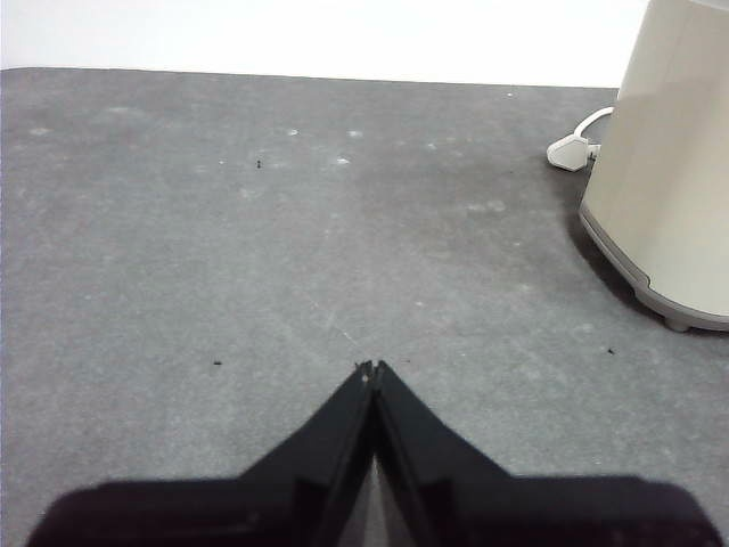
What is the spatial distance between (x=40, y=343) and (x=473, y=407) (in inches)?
8.93

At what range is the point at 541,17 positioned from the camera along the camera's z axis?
26.43 inches

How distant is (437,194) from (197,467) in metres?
0.30

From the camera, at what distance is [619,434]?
252 mm

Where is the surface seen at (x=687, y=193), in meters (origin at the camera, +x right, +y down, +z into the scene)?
(0.168, -0.043, 0.278)

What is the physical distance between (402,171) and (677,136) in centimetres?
23.8

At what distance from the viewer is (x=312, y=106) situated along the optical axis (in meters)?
0.60

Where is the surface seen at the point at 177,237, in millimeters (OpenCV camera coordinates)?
(-136, -26, 361)

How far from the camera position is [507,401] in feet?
0.87

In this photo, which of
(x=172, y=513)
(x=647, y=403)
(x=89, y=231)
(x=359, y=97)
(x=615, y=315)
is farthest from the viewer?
(x=359, y=97)

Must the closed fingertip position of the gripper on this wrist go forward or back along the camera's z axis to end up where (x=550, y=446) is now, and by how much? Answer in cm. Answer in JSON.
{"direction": "forward", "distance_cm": 12.1}

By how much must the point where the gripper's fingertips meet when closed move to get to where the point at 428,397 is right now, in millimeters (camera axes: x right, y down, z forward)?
(27, 33, 140)

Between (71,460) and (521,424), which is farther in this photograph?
(521,424)

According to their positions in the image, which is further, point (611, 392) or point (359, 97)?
point (359, 97)

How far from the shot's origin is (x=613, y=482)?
56 mm

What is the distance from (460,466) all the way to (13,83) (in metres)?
0.70

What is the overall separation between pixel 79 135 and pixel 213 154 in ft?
0.43

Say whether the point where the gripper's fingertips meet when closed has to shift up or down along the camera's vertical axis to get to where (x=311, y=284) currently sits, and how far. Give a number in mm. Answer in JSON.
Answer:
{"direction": "up", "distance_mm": 23}

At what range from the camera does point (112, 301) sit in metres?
0.30

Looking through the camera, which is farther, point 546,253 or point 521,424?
point 546,253

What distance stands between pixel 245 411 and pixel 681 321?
0.25 metres

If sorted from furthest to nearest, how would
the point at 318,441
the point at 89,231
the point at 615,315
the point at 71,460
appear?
the point at 89,231, the point at 615,315, the point at 71,460, the point at 318,441

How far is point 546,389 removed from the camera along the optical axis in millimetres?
273

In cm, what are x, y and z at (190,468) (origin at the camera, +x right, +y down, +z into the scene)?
(-7.7, 8.3, 22.1)

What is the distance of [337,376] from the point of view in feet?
0.88

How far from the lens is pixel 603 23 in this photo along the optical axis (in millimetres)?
683

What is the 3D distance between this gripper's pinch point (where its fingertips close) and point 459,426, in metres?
0.14
